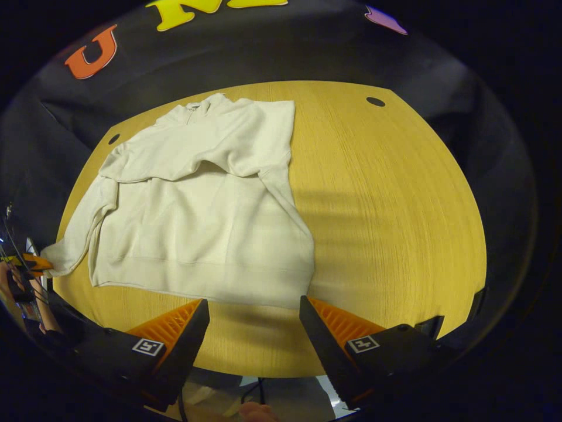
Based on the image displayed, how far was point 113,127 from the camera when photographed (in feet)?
1.604

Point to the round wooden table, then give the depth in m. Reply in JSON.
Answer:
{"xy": [393, 223], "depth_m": 0.241}

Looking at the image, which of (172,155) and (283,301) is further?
(172,155)

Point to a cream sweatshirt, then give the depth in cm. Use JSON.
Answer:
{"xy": [206, 211], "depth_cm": 25.7}

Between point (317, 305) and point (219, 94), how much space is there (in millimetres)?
587

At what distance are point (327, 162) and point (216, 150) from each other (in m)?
0.179

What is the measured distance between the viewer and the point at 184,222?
242 mm

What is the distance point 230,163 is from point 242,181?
36 millimetres

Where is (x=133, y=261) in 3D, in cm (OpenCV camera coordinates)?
(-23.1, 9.0, 21.9)

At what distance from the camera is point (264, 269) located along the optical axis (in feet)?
0.712

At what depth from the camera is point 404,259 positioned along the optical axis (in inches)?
8.48

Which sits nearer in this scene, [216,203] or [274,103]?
[216,203]

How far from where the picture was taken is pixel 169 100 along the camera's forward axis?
18.71 inches

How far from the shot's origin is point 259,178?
267mm

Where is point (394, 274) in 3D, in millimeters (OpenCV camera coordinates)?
(158, 93, 208)

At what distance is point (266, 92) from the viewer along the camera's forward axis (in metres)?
0.435

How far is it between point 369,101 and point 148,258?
0.630 m

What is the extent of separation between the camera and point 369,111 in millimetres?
367

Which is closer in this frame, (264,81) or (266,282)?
(266,282)
